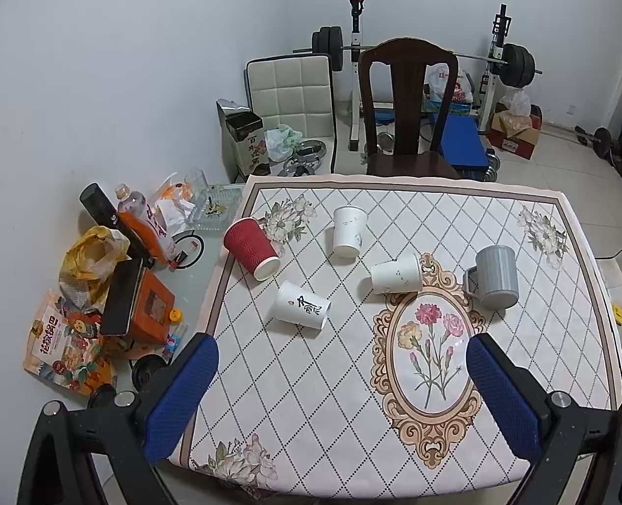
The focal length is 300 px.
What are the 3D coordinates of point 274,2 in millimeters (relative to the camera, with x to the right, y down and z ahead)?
(-270, -1519, 1372)

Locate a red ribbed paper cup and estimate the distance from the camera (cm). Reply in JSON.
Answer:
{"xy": [252, 248], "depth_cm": 57.7}

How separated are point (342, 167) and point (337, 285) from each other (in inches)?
56.48

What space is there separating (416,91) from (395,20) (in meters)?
1.101

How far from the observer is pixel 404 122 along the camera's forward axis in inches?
46.13

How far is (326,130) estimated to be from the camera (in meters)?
1.380

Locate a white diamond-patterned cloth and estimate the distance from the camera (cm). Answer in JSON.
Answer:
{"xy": [318, 396], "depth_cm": 46.3}

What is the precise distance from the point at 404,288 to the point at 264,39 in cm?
155.7

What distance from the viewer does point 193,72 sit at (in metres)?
0.841

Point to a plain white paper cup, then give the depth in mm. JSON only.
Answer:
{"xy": [348, 230], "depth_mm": 583}

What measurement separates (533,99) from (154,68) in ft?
8.949

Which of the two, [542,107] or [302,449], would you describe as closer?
[302,449]

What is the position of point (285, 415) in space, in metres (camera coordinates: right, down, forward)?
(-0.048, 0.269, 0.449)

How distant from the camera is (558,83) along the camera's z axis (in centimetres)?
160.3

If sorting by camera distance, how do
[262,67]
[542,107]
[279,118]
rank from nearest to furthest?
1. [262,67]
2. [279,118]
3. [542,107]

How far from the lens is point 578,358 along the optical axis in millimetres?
394

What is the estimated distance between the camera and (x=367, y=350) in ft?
1.633

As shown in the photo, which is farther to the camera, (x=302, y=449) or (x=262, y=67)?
(x=262, y=67)

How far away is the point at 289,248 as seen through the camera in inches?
25.53

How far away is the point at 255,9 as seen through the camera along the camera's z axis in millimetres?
1159
